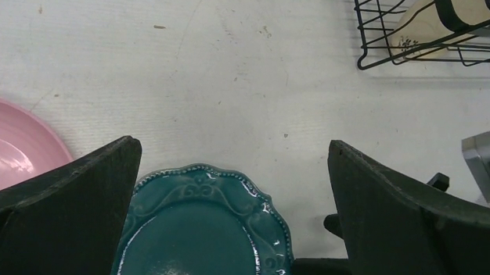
Input: remaining end effector advance to the teal scalloped plate near column 205, row 241 in centimeters?
Output: 2.5 cm
Input: How should I move, left or right, to get my gripper in line with the teal scalloped plate near column 205, row 241?
Output: left
